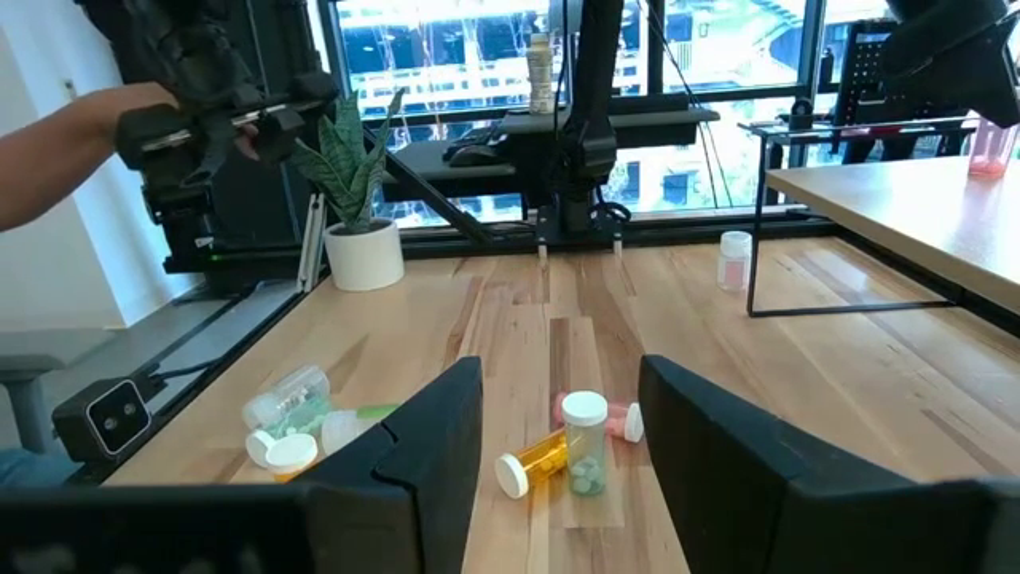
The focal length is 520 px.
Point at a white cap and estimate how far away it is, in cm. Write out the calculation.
Location: (585, 407)
Edge pixels: (563, 408), (608, 408)
Apparent size = 608 - 563 = 45 px
Actual size: about 2.5 cm
Distance from the camera = focal length * actual size / apparent size = 520 * 2.5 / 45 = 28.9 cm
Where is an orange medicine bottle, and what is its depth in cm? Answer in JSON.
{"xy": [526, 469], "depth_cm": 32.2}
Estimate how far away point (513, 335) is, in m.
0.520
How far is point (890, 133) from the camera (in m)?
2.058
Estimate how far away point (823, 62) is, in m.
3.149
